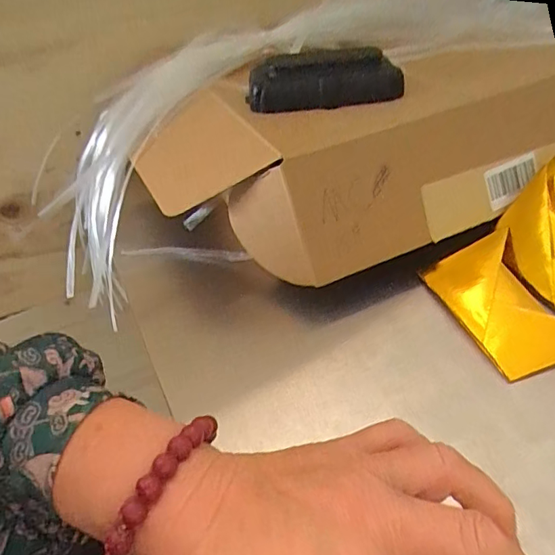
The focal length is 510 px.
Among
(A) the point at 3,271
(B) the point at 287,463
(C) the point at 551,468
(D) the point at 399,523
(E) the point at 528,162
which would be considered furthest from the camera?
(A) the point at 3,271

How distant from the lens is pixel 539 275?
1.112 ft

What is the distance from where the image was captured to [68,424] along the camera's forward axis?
22.2 centimetres

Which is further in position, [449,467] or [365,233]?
[365,233]

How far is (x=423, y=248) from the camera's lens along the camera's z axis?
1.157ft

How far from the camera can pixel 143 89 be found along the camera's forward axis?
0.41 meters

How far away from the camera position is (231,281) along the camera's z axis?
1.313 ft

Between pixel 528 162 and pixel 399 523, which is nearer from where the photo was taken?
pixel 399 523

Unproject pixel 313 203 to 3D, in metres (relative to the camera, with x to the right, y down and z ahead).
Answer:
(0.022, -0.046, 0.318)

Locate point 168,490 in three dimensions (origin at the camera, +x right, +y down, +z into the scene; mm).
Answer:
(-43, 84, 200)

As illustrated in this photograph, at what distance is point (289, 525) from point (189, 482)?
4.4 cm

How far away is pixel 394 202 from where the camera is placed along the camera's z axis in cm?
34.0

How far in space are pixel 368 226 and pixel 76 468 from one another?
0.718 ft

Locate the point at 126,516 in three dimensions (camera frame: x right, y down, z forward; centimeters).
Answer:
(-5.8, 9.1, 19.4)

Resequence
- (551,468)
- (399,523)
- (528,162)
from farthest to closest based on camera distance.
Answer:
(528,162)
(551,468)
(399,523)

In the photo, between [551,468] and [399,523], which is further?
[551,468]

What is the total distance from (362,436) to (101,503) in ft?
0.38

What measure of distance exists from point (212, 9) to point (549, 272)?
0.31 metres

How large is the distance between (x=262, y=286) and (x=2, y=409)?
0.652ft

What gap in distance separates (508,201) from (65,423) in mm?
324

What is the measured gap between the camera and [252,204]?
341 mm

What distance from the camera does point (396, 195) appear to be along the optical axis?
0.34m

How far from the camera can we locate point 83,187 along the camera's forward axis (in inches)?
15.95
